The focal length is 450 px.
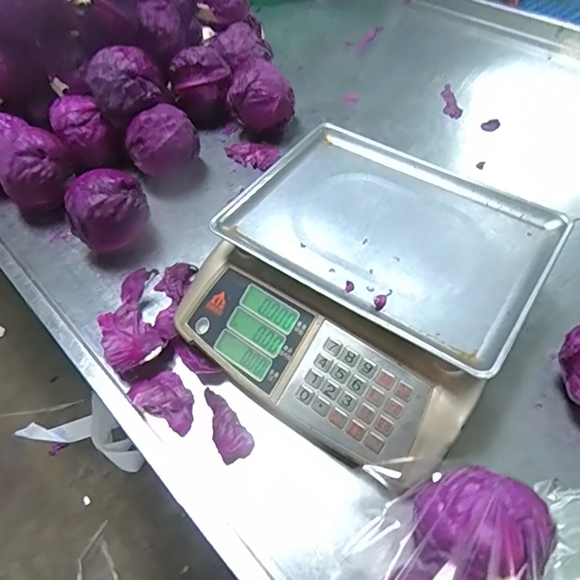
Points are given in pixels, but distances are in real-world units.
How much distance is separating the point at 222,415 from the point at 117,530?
0.905 meters

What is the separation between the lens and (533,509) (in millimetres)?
351

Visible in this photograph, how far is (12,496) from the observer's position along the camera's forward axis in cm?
124.7

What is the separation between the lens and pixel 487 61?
0.885m

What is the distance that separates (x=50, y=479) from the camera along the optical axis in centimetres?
125.5

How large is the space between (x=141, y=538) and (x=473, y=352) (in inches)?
42.87

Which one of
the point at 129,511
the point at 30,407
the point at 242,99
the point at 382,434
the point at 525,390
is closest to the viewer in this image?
the point at 382,434

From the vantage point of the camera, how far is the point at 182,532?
115.0 cm

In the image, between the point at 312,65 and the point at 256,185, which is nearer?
the point at 256,185

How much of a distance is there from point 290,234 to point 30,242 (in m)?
0.445

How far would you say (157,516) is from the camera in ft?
3.849

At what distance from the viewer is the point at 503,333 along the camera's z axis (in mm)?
420

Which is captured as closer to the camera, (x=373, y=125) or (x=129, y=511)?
(x=373, y=125)

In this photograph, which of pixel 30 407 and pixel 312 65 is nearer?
pixel 312 65

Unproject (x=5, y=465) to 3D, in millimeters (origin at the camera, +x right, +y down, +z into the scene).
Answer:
(-813, 502, 1278)

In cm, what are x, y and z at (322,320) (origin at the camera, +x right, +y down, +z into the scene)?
(3.5, 3.3, 48.0)

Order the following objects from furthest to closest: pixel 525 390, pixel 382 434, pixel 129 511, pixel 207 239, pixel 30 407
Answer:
pixel 30 407 > pixel 129 511 > pixel 207 239 > pixel 525 390 > pixel 382 434

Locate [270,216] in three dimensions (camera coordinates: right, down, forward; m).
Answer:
(-0.023, -0.087, 0.531)

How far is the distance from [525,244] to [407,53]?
2.007ft

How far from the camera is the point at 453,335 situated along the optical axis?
1.406 feet

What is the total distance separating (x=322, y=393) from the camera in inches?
18.31

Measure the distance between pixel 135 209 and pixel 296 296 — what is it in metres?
0.281

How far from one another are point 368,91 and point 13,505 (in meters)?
1.387
